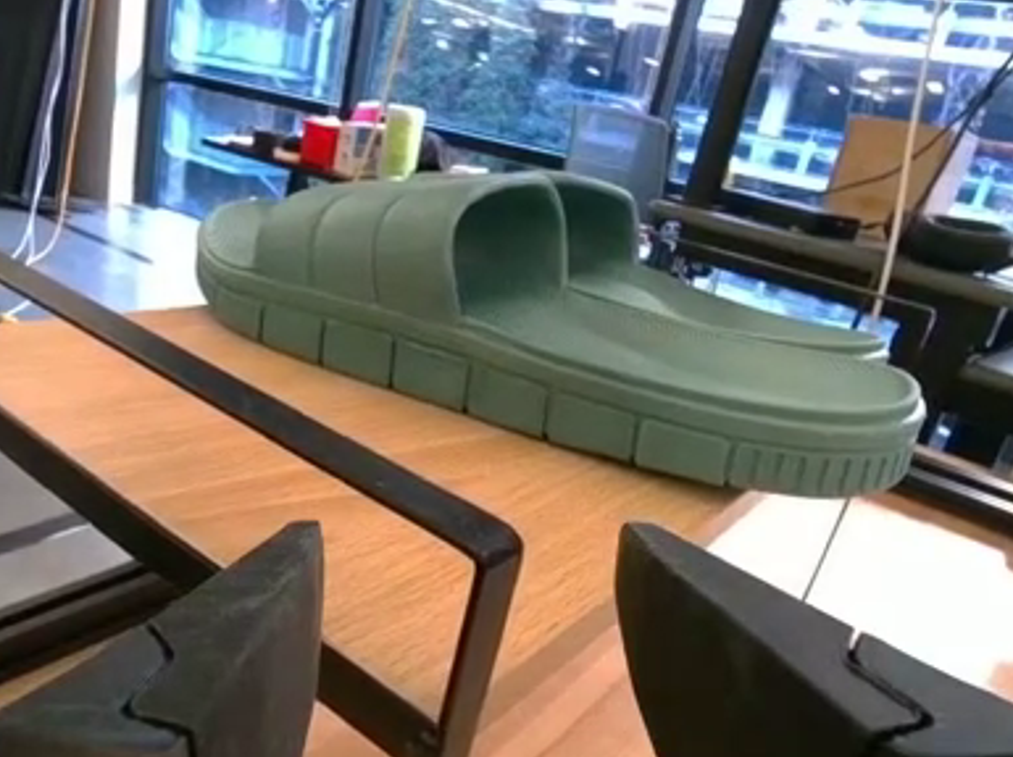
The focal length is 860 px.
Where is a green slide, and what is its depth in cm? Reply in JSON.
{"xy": [390, 277], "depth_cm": 23.2}
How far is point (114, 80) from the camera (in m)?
4.55
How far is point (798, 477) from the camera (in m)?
0.21
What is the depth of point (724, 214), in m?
1.10
